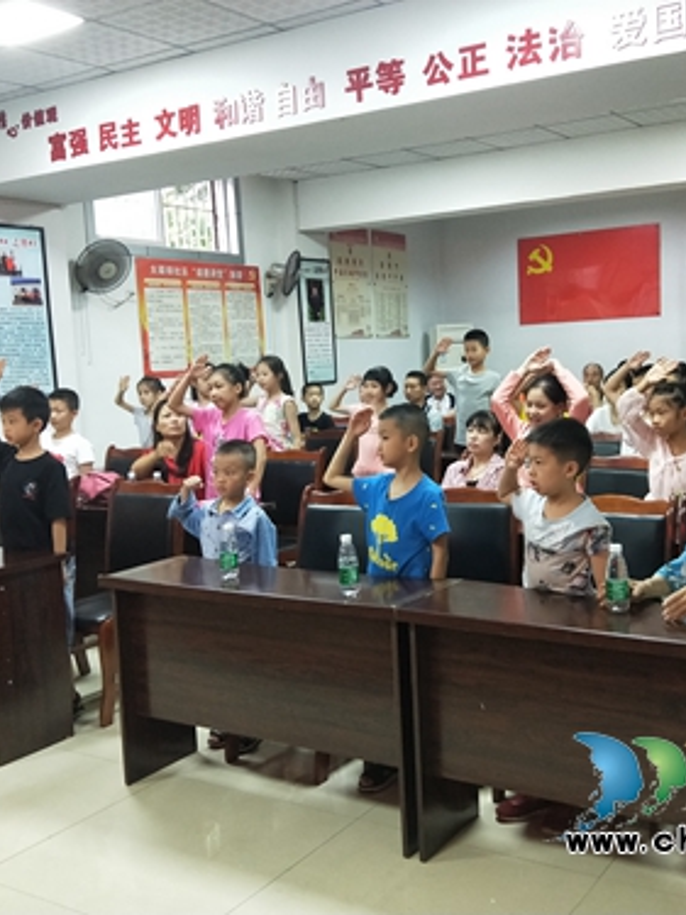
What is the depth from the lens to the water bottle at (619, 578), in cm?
240.4
